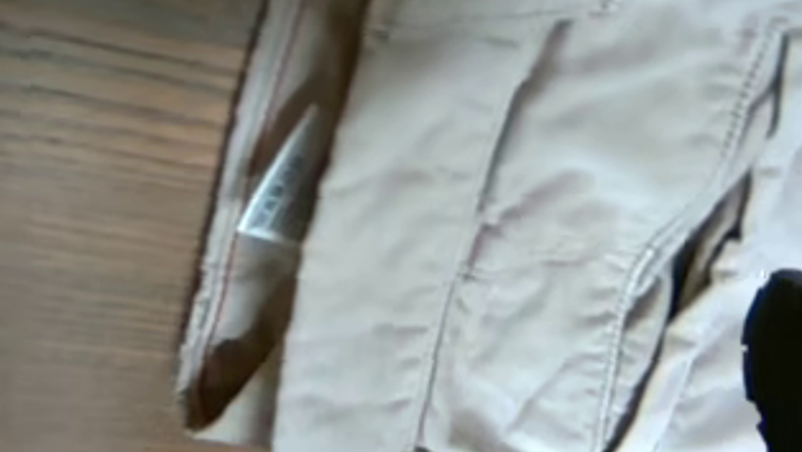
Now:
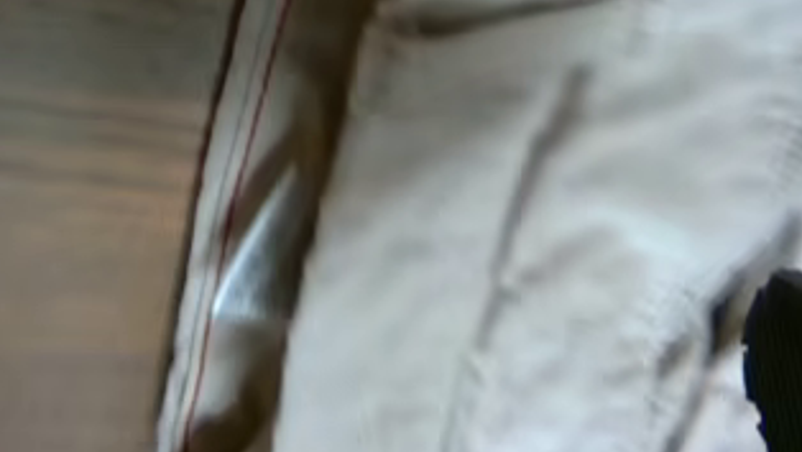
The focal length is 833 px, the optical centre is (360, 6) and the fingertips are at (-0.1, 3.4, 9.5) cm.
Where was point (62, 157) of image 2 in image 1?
[119, 93]
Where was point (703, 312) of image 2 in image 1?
[666, 267]
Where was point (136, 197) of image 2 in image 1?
[178, 133]
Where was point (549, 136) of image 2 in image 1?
[529, 85]
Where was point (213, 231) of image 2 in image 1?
[241, 166]
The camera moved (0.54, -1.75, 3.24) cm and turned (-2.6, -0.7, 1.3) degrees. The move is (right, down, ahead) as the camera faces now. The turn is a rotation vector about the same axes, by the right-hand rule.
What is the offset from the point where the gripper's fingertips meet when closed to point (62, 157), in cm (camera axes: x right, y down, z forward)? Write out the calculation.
Match in image 1: (119, 93)
Lens distortion: small
Corrected for the turn = (119, 93) rotated by (2.6, 0.7, -1.3) degrees = (132, 60)
Disparity in y = 60 - 157 = -97 px
Pixels from centre = 60 - 6 = 54 px
Depth = (focal length * move down - pixels from centre * move ahead) / disparity = (833 * (-1.75) - 54 * 3.24) / (-97) = (-1457.75 - 174.96) / (-97) = -1632.71 / (-97) = 16.8 cm
Right of the camera = (x - centre x) * depth / focal length = (62 - 360) * 16.8 / 833 = -6.0 cm
Down from the camera = (y - centre y) * depth / focal length = (157 - 6) * 16.8 / 833 = 3.0 cm
From the fingertips = (right, down, depth) - fingertips = (-6.0, 3.0, 16.8) - (-0.1, 3.4, 9.5) = (-5.9, -0.4, 7.3) cm
Between the fingers? no
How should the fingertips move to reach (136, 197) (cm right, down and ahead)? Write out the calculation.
Match in image 1: (178, 133)
Lens distortion: small
Corrected for the turn = (178, 133) rotated by (2.6, 0.7, -1.3) degrees = (192, 98)
Disparity in y = 98 - 197 = -99 px
Pixels from centre = 98 - 6 = 92 px
Depth = (focal length * move down - pixels from centre * move ahead) / disparity = (833 * (-1.75) - 92 * 3.24) / (-99) = (-1457.75 - 298.08) / (-99) = -1755.83 / (-99) = 17.7 cm
Right of the camera = (x - centre x) * depth / focal length = (136 - 360) * 17.7 / 833 = -4.8 cm
Down from the camera = (y - centre y) * depth / focal length = (197 - 6) * 17.7 / 833 = 4.1 cm
From the fingertips = (right, down, depth) - fingertips = (-4.8, 4.1, 17.7) - (-0.1, 3.4, 9.5) = (-4.7, 0.7, 8.2) cm
Between the fingers? no
